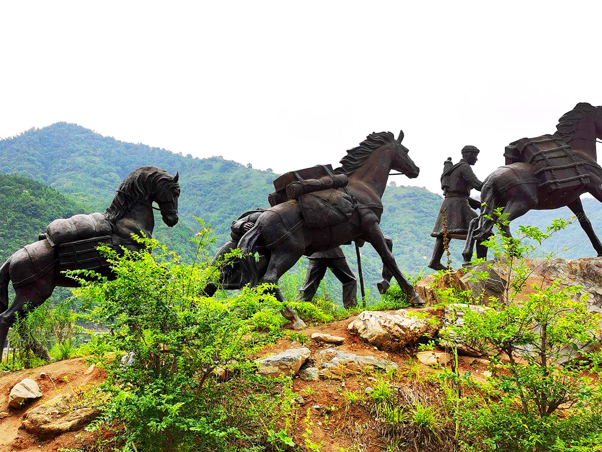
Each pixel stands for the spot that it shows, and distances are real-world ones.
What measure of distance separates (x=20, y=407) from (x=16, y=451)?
0.76 m

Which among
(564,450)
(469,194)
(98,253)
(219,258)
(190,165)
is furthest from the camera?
(190,165)

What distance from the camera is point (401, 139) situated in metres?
8.25

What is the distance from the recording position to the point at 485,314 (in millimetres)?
3787

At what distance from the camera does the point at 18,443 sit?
418 centimetres

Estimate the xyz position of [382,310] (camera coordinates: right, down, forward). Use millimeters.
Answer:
(1128, 1188, 6934)

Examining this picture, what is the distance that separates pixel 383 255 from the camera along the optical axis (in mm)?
7206

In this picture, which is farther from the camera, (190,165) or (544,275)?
(190,165)

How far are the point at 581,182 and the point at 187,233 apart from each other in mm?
29102

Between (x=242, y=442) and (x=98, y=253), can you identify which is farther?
(x=98, y=253)

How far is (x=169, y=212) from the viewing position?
6.63m

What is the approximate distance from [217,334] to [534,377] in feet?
7.28

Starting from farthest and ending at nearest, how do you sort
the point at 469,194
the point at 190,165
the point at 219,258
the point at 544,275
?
1. the point at 190,165
2. the point at 469,194
3. the point at 544,275
4. the point at 219,258

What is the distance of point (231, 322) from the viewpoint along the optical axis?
3539 millimetres

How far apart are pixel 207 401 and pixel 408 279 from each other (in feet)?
16.5

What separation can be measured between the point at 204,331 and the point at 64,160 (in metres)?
73.0

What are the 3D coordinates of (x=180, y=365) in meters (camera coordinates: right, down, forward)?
(-0.85, 0.98, 3.37)

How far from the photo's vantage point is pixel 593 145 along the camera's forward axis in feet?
28.3

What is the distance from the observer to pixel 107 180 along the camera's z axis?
5926cm

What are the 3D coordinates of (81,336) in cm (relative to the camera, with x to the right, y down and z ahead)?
(-348, 175, 746)

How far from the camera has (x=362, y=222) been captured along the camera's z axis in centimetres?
716

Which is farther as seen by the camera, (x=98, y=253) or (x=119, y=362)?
(x=98, y=253)

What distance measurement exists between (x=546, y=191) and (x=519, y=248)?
16.0ft
